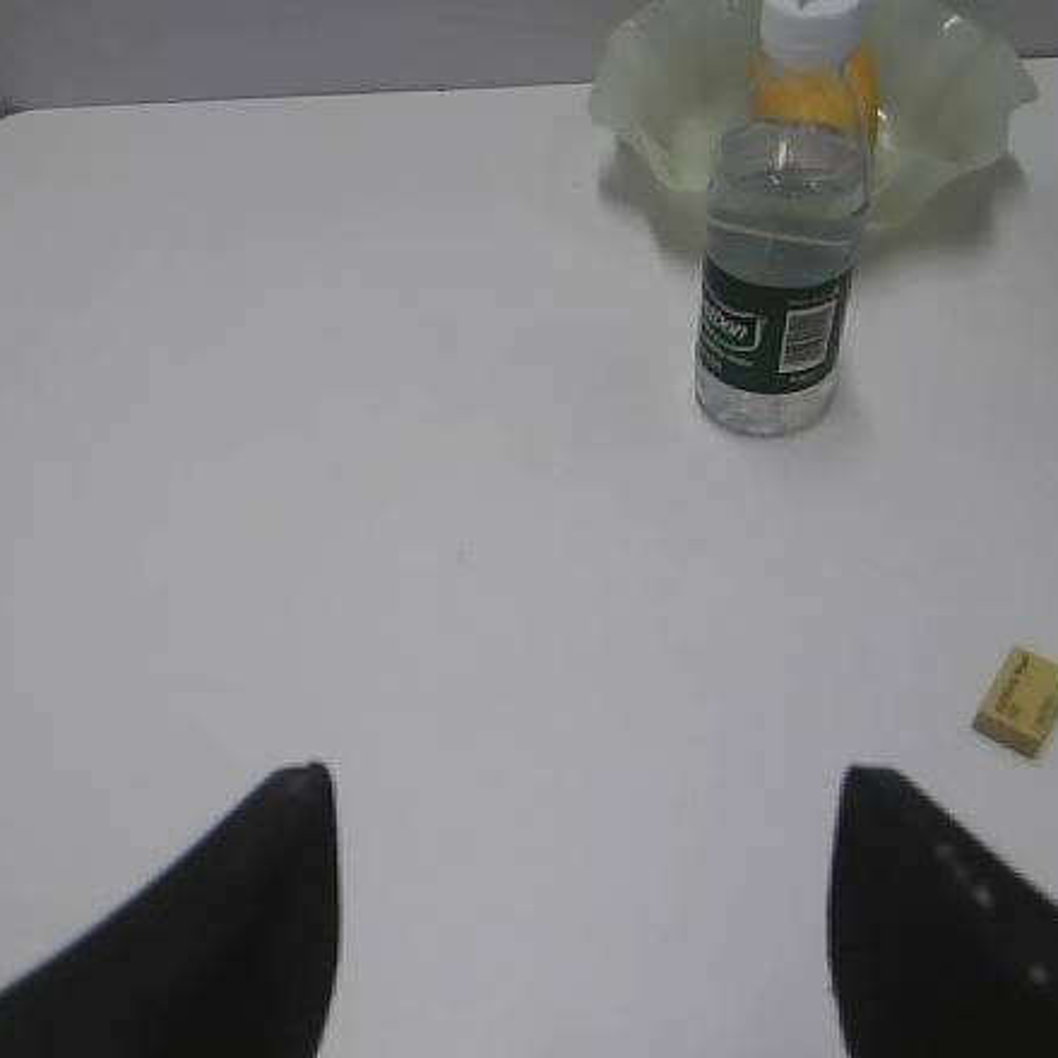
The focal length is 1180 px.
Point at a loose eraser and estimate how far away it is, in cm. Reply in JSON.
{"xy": [1023, 698], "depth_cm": 39.2}
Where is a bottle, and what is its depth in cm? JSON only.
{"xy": [775, 299], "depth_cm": 44.0}
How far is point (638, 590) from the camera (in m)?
0.44
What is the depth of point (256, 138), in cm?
65.5
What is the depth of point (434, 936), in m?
0.35
